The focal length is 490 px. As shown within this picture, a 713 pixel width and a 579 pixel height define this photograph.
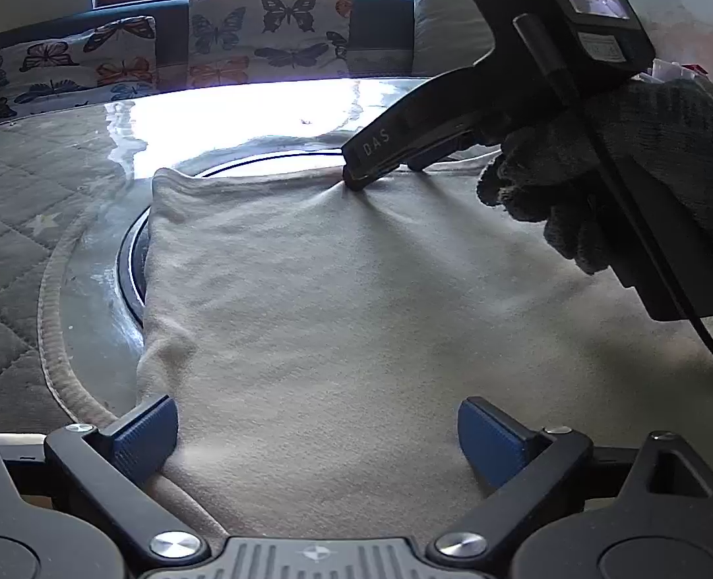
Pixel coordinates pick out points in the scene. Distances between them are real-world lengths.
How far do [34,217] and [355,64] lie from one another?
1807 millimetres

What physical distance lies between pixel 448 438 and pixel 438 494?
0.02 meters

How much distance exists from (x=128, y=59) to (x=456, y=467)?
1.78 meters

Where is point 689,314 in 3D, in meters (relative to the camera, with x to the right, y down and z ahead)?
(0.136, 0.010, 0.168)

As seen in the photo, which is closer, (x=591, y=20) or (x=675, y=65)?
(x=591, y=20)

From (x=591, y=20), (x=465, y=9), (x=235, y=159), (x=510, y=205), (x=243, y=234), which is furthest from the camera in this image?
(x=465, y=9)

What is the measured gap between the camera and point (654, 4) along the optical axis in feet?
5.05

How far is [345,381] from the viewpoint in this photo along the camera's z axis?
0.18 m

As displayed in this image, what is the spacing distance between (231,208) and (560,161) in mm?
185

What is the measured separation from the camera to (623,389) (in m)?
0.18

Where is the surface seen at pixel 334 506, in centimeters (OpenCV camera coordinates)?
(-0.6, 6.5, 13.9)

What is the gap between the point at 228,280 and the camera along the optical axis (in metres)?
0.23

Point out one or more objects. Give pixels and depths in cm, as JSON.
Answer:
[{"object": "cream garment", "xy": [349, 298], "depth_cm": 22.3}]

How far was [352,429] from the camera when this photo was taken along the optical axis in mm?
164

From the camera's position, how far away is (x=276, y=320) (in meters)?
0.21

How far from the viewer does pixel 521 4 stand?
16.2 centimetres

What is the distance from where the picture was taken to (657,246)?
0.544 feet

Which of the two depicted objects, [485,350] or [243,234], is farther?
[243,234]
